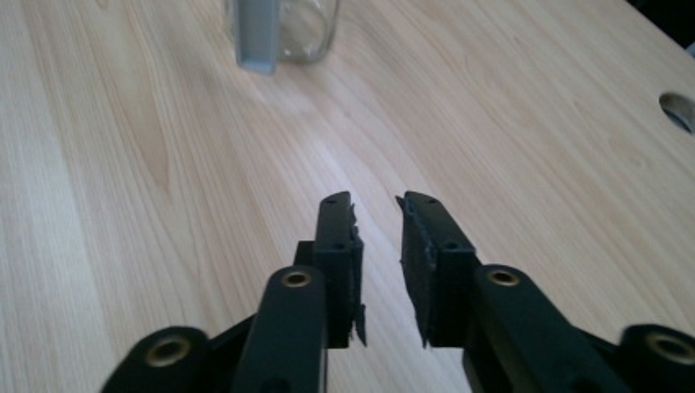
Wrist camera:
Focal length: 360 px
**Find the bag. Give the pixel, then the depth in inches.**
Not visible

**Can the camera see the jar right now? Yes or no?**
Yes

